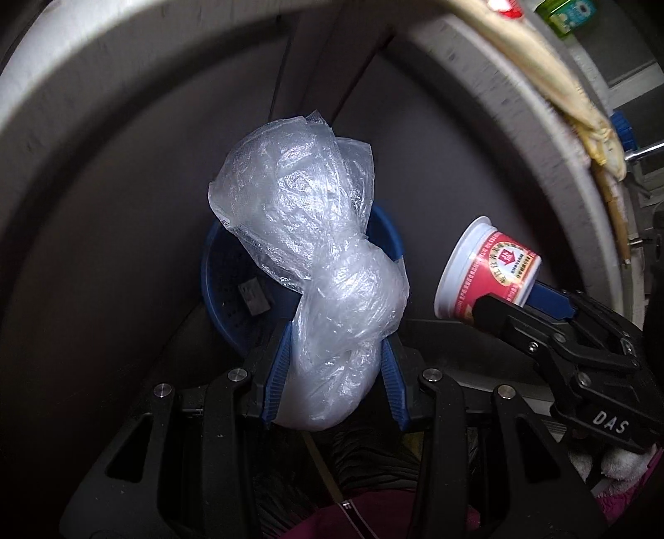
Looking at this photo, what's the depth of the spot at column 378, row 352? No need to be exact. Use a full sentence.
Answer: The camera's distance to the spot at column 378, row 352 comes out to 0.10 meters.
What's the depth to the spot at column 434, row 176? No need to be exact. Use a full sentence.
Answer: The spot at column 434, row 176 appears at a camera distance of 0.23 meters.
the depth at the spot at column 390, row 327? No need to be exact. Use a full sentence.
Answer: The range from the camera to the spot at column 390, row 327 is 0.10 meters.
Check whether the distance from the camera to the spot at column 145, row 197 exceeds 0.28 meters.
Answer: no
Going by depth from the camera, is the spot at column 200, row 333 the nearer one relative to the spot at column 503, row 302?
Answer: no
